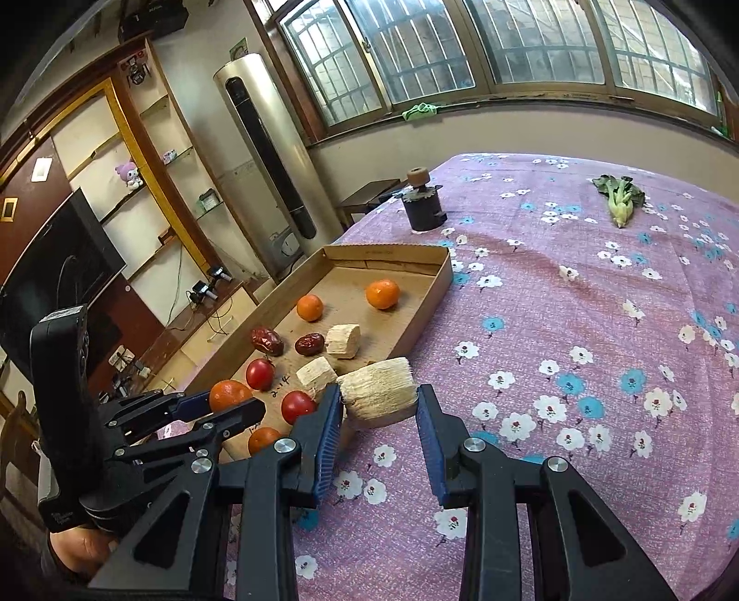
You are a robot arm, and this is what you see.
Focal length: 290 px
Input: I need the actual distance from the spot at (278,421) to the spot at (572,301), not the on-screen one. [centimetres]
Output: ~30.3 cm
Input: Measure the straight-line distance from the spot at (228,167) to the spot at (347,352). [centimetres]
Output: 215.6 cm
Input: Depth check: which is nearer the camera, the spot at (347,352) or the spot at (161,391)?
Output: I'd say the spot at (161,391).
